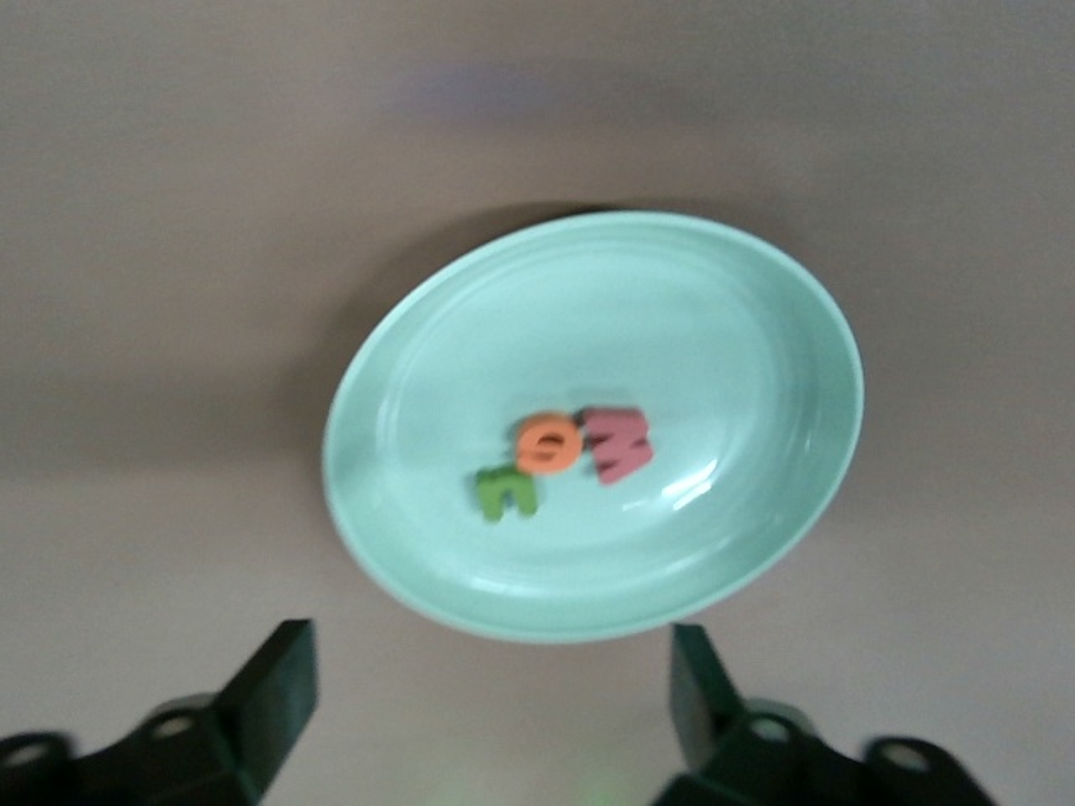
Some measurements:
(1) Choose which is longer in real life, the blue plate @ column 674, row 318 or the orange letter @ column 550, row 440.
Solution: The blue plate
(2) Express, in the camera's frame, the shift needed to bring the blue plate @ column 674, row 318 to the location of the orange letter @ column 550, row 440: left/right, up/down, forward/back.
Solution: Left 44 millimetres / down 44 millimetres / forward 23 millimetres
